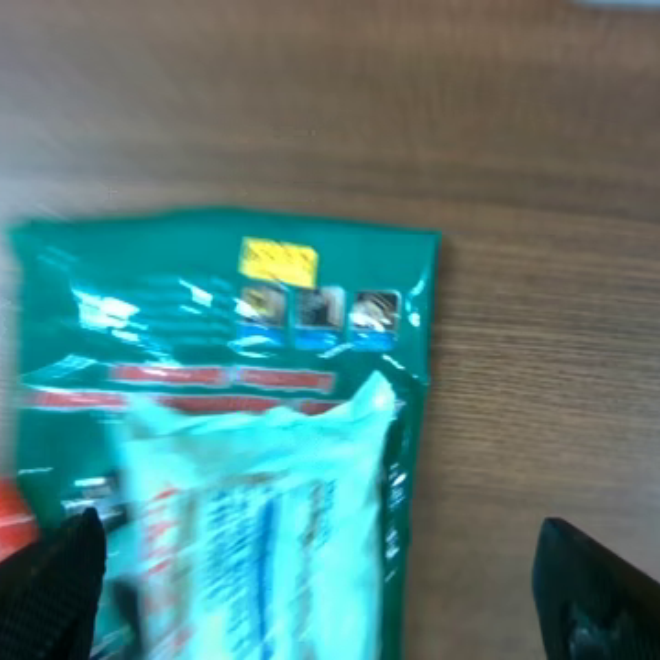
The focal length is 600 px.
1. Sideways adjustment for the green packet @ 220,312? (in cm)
Left by 3.0 centimetres.
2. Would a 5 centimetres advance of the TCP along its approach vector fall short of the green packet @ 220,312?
Yes.
